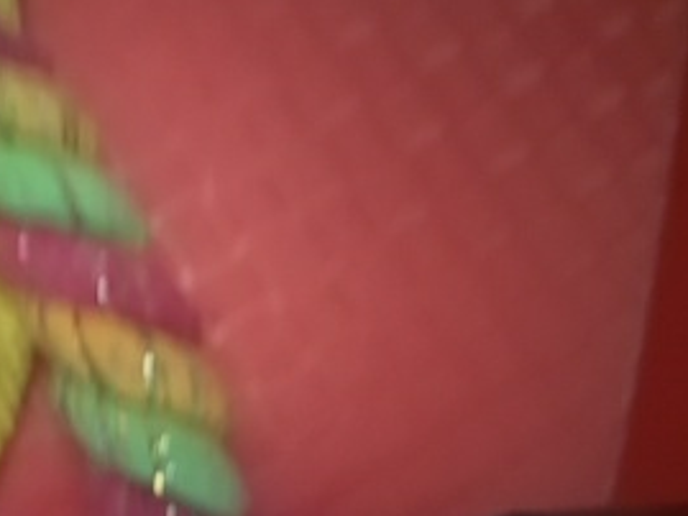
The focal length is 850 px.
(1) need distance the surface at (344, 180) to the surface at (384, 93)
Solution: 0.5 inches.
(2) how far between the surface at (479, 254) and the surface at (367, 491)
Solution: 1.3 inches.
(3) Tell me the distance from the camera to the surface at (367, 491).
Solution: 4.2 inches.
